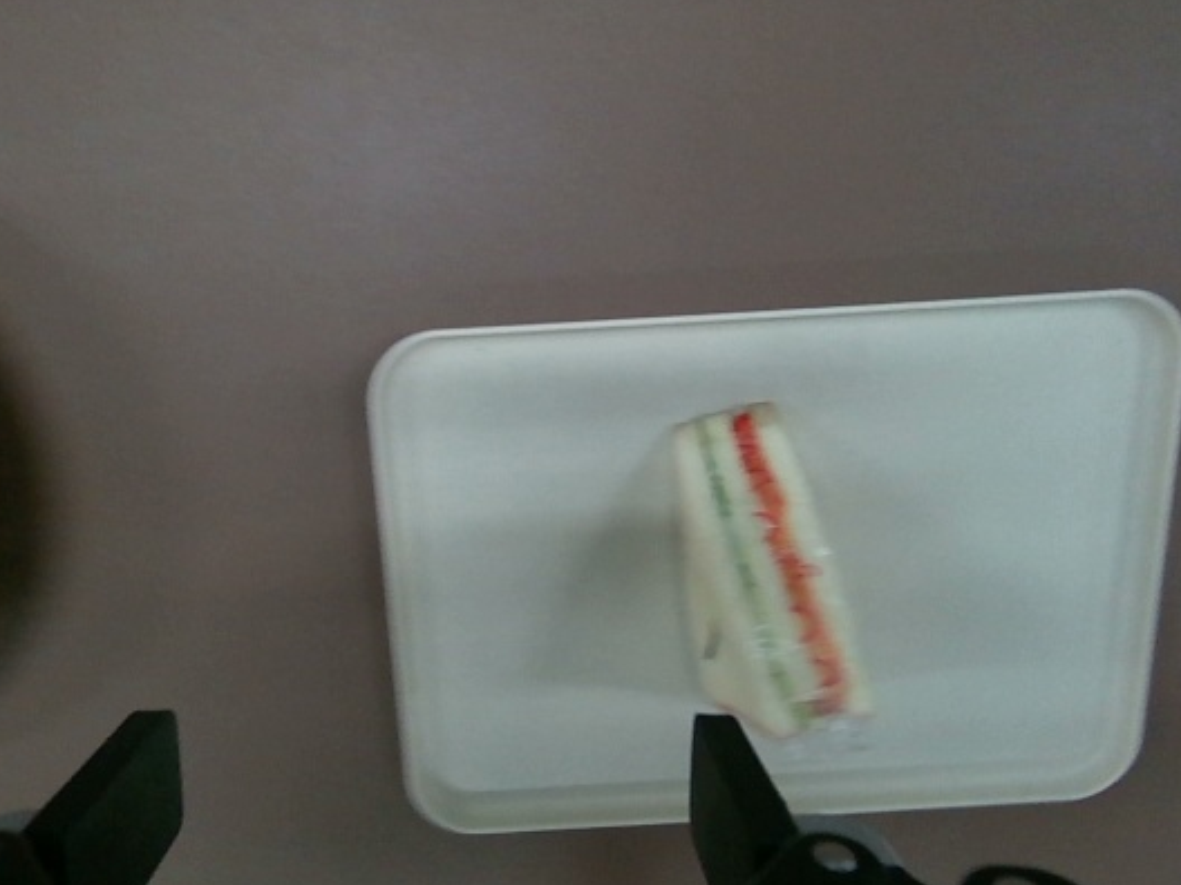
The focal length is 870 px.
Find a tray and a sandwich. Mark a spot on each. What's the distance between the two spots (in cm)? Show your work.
Tray: pixel (526, 571), depth ≈ 43.0 cm
Sandwich: pixel (770, 571), depth ≈ 36.7 cm
Difference in the image plane ≈ 10.2 cm
Depth difference = 43.0 − 36.7 = 6.3 cm
Straight-line distance = √(difference in the image plane² + depth difference²) = √(10.2² + 6.3²) = 12.0 cm
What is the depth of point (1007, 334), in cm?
40.0
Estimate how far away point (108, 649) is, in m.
0.442
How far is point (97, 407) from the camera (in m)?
0.412
